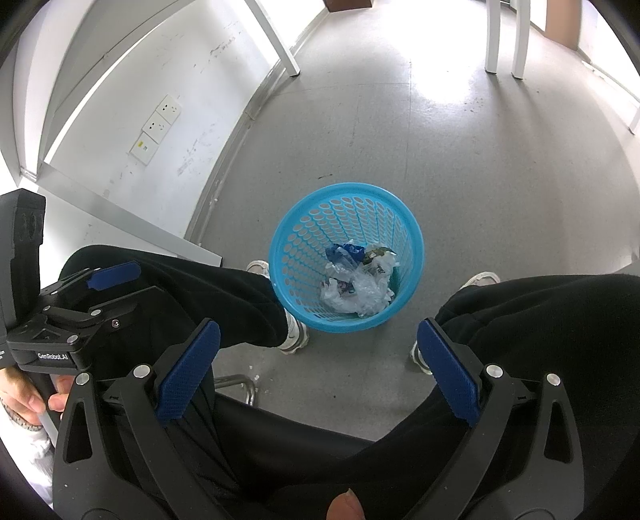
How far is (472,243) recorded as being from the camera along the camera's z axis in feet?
1.81

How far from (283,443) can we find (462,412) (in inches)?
7.94

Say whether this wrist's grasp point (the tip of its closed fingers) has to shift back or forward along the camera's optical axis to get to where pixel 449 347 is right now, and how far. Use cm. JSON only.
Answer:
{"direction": "back", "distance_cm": 4.8}

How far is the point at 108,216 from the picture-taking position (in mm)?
405

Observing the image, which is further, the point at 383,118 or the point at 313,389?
the point at 383,118

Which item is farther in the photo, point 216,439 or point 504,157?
point 504,157

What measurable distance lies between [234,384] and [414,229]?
59.8 cm

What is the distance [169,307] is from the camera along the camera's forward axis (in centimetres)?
26.8

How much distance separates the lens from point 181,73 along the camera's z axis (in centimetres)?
60.0

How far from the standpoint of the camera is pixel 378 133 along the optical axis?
0.76 meters

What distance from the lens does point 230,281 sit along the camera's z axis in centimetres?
44.9

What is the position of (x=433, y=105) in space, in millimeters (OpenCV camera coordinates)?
(432, -558, 726)

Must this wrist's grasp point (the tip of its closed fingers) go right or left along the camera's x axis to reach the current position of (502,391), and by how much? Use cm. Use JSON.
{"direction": "right", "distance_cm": 5.7}

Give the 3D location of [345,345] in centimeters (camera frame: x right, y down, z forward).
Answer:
(7.0, 22.8, 58.2)

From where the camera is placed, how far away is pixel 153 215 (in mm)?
669

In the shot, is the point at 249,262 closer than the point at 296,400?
No

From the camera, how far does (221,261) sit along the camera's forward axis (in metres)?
0.80

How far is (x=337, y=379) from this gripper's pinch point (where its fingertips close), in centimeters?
51.4

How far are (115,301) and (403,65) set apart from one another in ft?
4.22

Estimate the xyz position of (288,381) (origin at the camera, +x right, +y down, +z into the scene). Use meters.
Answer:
(-0.080, 0.343, 0.596)

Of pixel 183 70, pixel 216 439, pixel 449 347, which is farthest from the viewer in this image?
pixel 183 70

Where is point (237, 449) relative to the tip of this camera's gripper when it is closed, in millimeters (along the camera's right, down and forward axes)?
(-81, 159, 49)

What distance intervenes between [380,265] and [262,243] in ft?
1.30

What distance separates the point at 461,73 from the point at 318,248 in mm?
1045

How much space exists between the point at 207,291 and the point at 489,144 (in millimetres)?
891

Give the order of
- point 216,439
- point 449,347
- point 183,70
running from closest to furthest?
point 449,347
point 216,439
point 183,70

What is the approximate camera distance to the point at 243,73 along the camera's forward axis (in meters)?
0.88
